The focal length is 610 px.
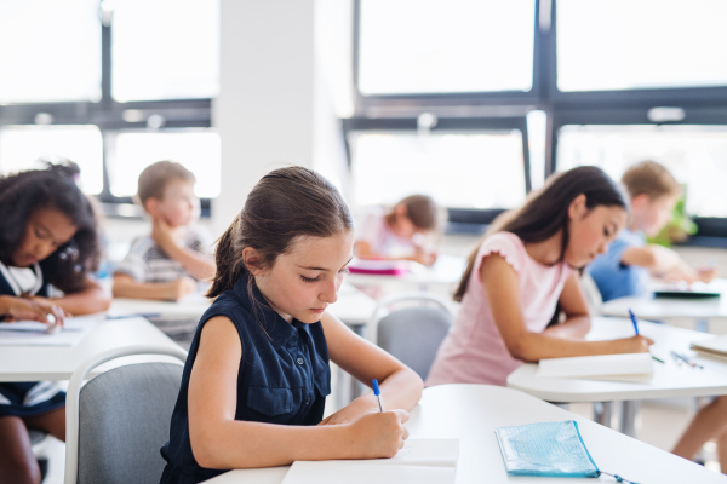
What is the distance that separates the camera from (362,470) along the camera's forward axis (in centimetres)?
90

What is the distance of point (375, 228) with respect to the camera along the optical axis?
3.79 m

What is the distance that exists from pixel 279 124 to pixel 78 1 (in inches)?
92.3

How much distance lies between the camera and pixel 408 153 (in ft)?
14.1

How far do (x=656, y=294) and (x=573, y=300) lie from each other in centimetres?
85

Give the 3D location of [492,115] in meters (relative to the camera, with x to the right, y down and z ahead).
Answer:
(0.85, -0.83, 3.98)

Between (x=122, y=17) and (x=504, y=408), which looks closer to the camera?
(x=504, y=408)

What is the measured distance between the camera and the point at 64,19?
5.01 m

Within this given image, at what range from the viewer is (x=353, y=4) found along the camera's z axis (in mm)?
4332

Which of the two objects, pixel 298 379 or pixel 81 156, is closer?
pixel 298 379

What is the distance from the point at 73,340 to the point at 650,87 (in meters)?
3.36

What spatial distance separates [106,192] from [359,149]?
2267 millimetres

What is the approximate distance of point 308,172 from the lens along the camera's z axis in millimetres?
1128

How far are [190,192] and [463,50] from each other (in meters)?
2.31

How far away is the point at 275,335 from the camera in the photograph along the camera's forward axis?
1.11 meters

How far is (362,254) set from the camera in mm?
3537

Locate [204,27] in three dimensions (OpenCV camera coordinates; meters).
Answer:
(-1.19, -1.61, 4.54)

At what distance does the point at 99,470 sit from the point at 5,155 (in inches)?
206

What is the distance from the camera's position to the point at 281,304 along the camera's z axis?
3.61 feet

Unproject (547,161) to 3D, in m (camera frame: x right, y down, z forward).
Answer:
(1.17, -0.51, 3.86)

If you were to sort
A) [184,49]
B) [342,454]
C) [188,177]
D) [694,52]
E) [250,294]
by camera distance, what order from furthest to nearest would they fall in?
1. [184,49]
2. [694,52]
3. [188,177]
4. [250,294]
5. [342,454]

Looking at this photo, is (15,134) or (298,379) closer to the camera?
(298,379)

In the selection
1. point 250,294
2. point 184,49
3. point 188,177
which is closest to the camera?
point 250,294
